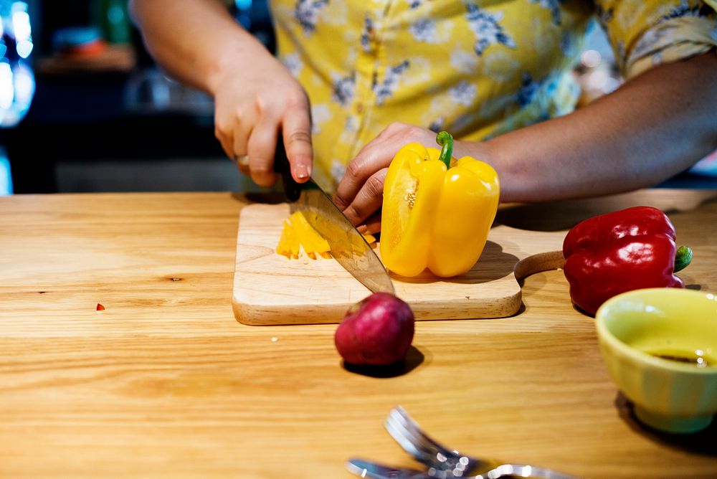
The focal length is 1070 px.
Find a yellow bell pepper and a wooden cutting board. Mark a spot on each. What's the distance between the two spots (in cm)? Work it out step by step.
Yellow bell pepper: at (437, 210), depth: about 87.6 cm
Wooden cutting board: at (338, 289), depth: about 86.9 cm
Gap across the image: about 10.3 cm
Depth gap = 87.6 - 86.9 = 0.7 cm
Straight-line distance = sqrt(gap across the image^2 + depth gap^2) = sqrt(10.3^2 + 0.7^2) = 10.3 cm
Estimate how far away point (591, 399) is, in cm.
75.0
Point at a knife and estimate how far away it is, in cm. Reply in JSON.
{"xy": [333, 228], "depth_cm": 94.2}
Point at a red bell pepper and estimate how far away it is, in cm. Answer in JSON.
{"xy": [621, 255], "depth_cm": 84.2}
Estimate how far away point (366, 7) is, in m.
1.11
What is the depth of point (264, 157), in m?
1.05
